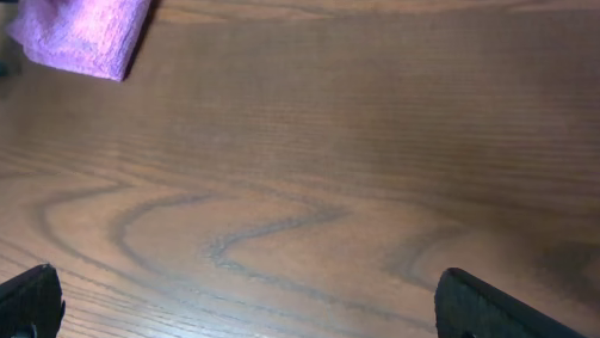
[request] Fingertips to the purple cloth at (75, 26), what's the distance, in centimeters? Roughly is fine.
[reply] About 41 centimeters straight-line.
